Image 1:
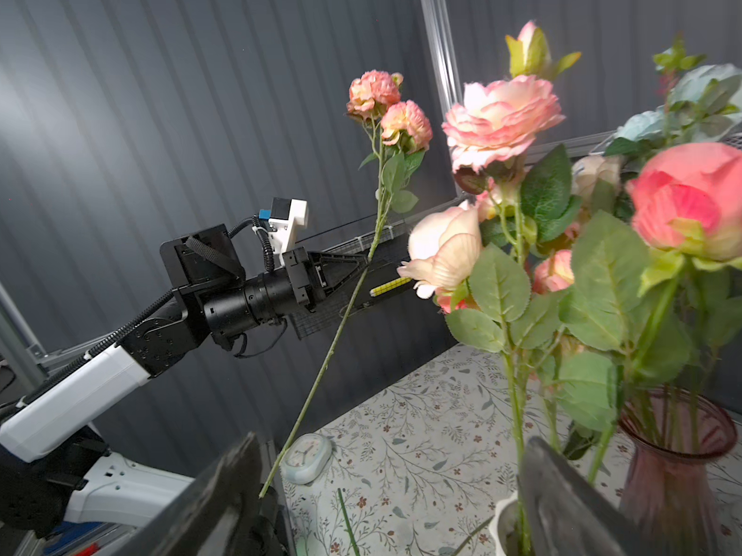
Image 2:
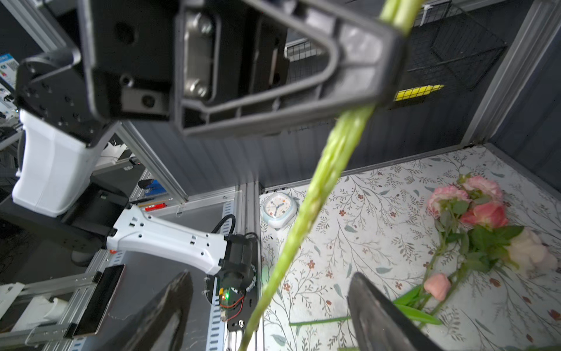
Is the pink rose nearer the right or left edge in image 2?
right
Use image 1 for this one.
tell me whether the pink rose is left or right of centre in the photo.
right
